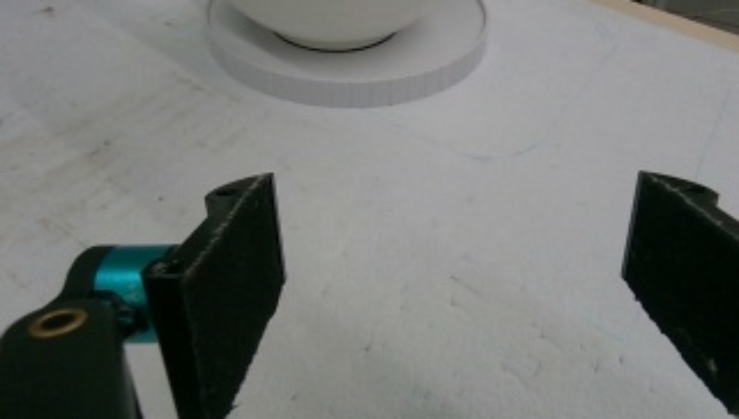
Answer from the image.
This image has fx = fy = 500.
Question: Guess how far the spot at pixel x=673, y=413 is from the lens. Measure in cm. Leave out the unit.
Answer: 14.9

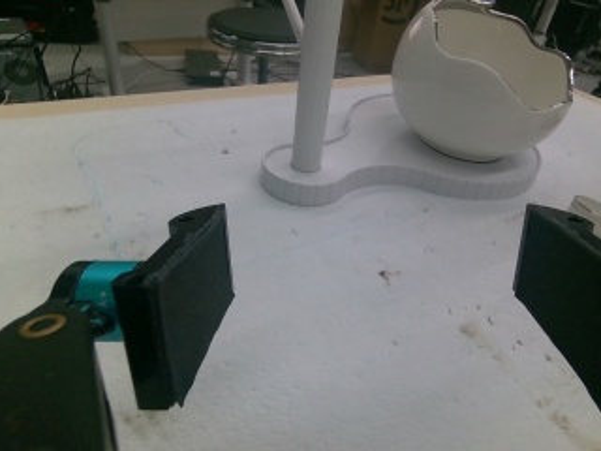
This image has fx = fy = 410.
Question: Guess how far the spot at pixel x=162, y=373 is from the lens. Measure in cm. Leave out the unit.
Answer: 7.3

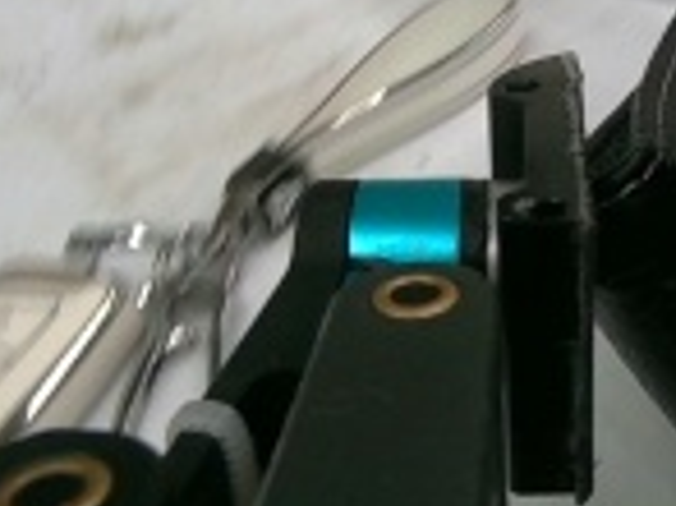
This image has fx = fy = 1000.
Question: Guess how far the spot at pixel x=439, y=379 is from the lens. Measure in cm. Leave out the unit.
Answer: 6.6

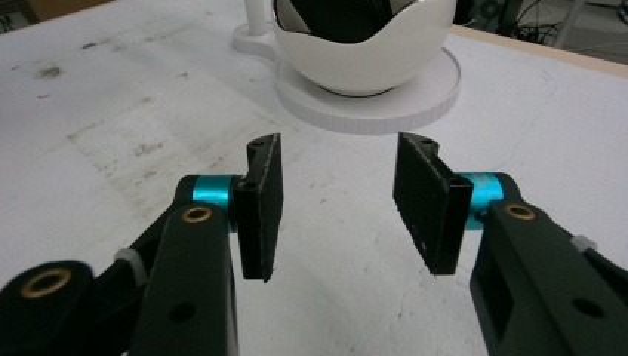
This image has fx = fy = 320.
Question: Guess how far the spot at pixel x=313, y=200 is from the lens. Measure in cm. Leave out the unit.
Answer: 20.5

